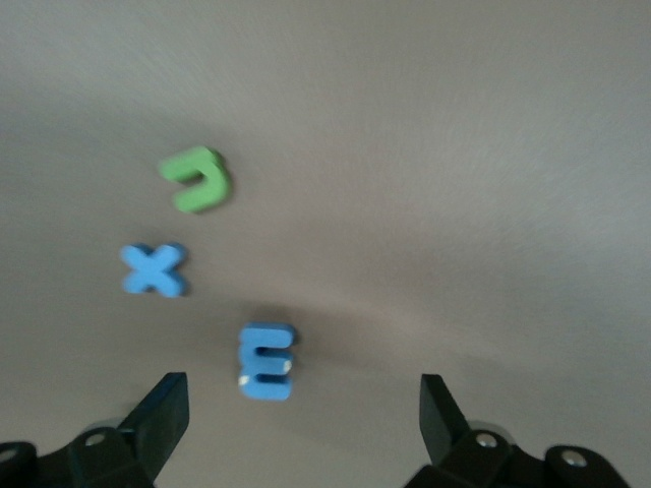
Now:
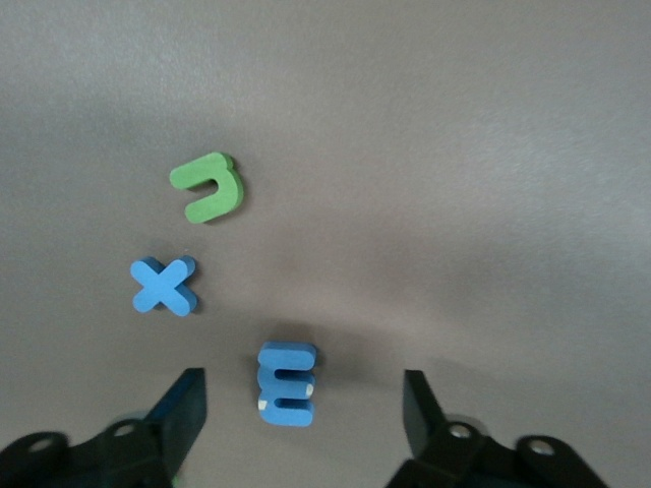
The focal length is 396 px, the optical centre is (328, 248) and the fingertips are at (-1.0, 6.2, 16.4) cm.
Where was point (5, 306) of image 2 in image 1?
[0, 288]
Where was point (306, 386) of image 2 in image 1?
[284, 363]
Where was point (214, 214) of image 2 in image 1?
[200, 204]
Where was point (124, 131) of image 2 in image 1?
[117, 126]
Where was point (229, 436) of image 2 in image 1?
[210, 410]
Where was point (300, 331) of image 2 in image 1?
[279, 313]
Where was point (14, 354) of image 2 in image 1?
[9, 334]
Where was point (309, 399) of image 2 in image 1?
[287, 375]
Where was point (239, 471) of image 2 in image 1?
[220, 442]
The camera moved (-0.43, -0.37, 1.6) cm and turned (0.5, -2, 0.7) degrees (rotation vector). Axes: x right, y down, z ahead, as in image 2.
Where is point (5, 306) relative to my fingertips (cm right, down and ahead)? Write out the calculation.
In image 1: (0, 288)
Lens distortion: small
With the camera's turn undone = (0, 288) rotated by (-0.5, 2, -0.7) degrees = (23, 294)
Disparity in x = 23 - 5 = 18 px
Pixels from centre = 23 - 328 = -305 px
Depth = (focal length * move right - pixels from centre * move ahead) / disparity = (396 * (-0.43) - (-305) * 1.6) / 18 = (-170.28 - (-488)) / 18 = 317.72 / 18 = 17.7 cm
Right of the camera ~ -14.6 cm
Down from the camera ~ 2.6 cm
Offset = (right, down, depth) - fingertips = (-14.6, 2.6, 17.7) - (-1.0, 6.2, 16.4) = (-13.6, -3.6, 1.3) cm
Between the fingers? no
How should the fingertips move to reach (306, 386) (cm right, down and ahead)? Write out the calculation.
In image 1: (284, 363)
Lens distortion: small
With the camera's turn undone = (284, 363) rotated by (-0.5, 2, -0.7) degrees = (299, 367)
Disparity in y = 367 - 386 = -19 px
Pixels from centre = 367 - 248 = 119 px
Depth = (focal length * move down - pixels from centre * move ahead) / disparity = (396 * (-0.37) - 119 * 1.6) / (-19) = (-146.52 - 190.4) / (-19) = -336.92 / (-19) = 17.7 cm
Right of the camera = (x - centre x) * depth / focal length = (306 - 328) * 17.7 / 396 = -1.0 cm
Down from the camera = (y - centre y) * depth / focal length = (386 - 248) * 17.7 / 396 = 6.2 cm
Offset = (right, down, depth) - fingertips = (-1.0, 6.2, 17.7) - (-1.0, 6.2, 16.4) = (0.0, 0.0, 1.3) cm
Between the fingers? maybe
